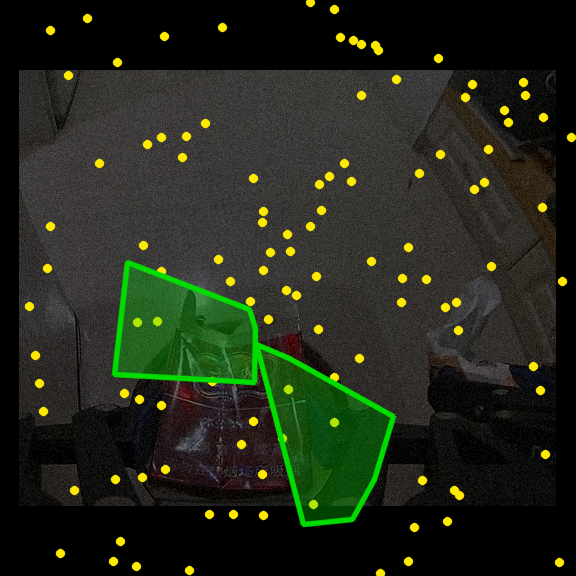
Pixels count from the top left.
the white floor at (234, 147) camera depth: 39.5 inches
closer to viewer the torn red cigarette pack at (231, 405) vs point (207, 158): the torn red cigarette pack at (231, 405)
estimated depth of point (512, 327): 36.5 inches
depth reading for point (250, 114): 43.2 inches
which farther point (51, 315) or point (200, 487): point (51, 315)
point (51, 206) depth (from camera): 30.9 inches
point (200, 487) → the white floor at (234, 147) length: 39.4 inches
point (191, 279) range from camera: 30.7 inches
